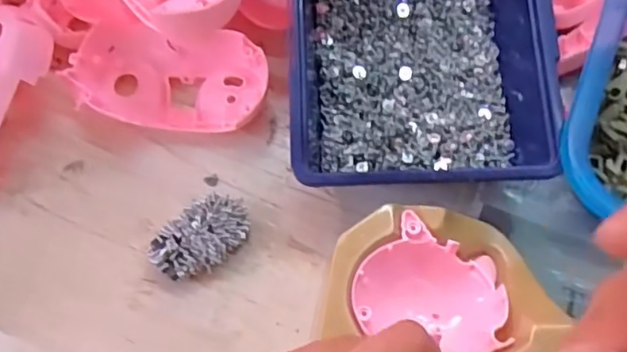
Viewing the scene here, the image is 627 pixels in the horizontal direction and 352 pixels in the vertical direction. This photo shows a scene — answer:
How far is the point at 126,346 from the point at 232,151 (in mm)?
129

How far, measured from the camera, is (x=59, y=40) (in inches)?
14.49

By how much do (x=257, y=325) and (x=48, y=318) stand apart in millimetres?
116

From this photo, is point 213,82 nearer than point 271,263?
No

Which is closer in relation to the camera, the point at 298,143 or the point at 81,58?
the point at 298,143

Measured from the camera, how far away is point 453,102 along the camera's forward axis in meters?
0.362

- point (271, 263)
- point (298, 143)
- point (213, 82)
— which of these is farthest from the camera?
point (213, 82)

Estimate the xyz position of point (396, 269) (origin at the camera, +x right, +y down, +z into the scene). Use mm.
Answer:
(42, 47, 300)

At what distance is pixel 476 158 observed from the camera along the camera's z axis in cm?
34.2

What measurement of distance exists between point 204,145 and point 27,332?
145 millimetres

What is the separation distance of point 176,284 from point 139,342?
36mm

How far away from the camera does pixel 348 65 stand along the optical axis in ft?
1.198

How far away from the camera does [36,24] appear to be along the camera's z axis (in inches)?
13.85

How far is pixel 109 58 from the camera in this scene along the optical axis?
1.222ft

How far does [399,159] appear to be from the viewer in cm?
34.7

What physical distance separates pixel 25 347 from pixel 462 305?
23.7 cm

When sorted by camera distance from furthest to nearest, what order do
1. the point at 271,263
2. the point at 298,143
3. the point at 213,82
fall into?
the point at 213,82
the point at 271,263
the point at 298,143

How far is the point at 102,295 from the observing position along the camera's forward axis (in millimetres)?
333

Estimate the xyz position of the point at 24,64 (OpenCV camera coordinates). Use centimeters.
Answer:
(-16.7, -6.4, 34.1)

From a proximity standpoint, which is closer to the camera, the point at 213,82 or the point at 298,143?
the point at 298,143

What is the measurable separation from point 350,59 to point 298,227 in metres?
0.108

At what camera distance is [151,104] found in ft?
1.234

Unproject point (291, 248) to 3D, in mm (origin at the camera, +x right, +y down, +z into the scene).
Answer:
(-13, 42, 345)
